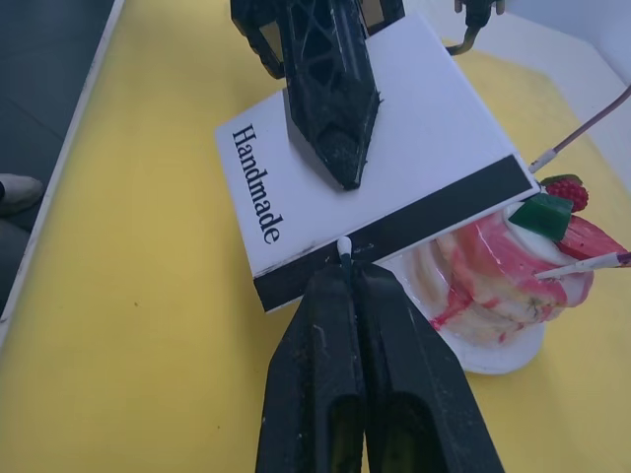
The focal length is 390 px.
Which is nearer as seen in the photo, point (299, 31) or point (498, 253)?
point (299, 31)

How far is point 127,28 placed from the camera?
288mm

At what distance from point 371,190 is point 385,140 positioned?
1.7cm

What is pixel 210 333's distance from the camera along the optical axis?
17.8cm

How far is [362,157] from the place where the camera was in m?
0.118

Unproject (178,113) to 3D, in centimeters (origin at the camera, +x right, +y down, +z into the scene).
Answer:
(-9.0, -7.9, 25.2)

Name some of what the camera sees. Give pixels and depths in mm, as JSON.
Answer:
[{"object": "black strip", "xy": [394, 228], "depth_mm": 111}, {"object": "match", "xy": [343, 246], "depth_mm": 111}]

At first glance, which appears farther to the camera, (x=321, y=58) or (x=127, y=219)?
(x=127, y=219)

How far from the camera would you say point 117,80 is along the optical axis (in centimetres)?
25.2

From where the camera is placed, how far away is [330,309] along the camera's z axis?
7.4 centimetres

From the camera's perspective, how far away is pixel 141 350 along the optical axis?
16.5cm

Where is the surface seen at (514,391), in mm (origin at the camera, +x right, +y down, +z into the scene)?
(116, 92, 221)

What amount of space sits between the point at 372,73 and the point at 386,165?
0.032 metres

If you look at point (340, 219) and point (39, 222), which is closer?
point (340, 219)

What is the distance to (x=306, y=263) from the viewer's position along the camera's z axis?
11.8 centimetres

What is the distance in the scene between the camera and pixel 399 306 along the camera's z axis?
7.3cm

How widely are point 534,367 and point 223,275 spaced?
0.198 meters

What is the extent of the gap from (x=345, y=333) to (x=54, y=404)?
139mm
